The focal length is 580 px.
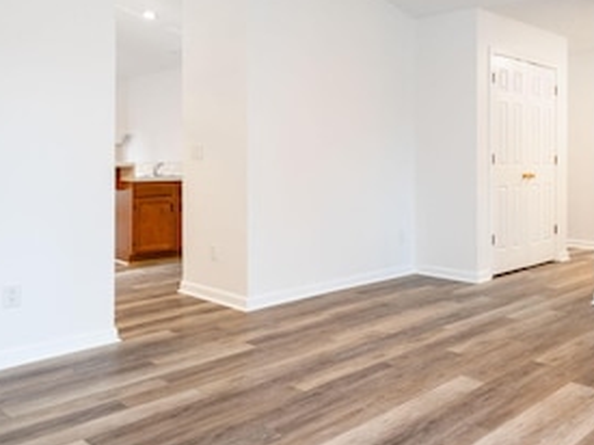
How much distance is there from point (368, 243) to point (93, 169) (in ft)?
8.16

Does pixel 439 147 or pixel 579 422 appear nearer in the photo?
pixel 579 422

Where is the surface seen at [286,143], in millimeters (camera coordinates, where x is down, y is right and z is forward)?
(-658, -46, 4799)

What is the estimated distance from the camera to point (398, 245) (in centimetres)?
568

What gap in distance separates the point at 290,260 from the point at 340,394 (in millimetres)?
2064

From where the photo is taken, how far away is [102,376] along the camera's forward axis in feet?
11.3

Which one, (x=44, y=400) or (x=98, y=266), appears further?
(x=98, y=266)

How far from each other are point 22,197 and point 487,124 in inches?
145

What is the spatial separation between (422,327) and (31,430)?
7.31ft

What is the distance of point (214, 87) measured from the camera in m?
4.90

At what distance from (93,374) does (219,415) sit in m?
0.99

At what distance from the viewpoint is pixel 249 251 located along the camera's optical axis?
4.66 metres

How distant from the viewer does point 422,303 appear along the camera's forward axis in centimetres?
454

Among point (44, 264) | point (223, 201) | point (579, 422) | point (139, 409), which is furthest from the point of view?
point (223, 201)

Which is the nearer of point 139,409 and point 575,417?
point 575,417

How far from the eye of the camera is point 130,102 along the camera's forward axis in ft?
37.1

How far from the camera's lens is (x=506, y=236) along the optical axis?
5.48 metres

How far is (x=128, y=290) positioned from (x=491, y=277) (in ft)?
10.8

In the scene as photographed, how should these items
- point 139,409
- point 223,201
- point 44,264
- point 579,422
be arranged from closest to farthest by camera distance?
point 579,422, point 139,409, point 44,264, point 223,201

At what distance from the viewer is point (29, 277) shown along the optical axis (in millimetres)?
3792

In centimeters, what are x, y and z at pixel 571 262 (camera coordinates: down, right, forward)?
(45, 304, 595)

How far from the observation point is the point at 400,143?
18.5 feet

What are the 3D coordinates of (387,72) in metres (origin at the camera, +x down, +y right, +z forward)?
(-1.47, 0.91, 5.46)
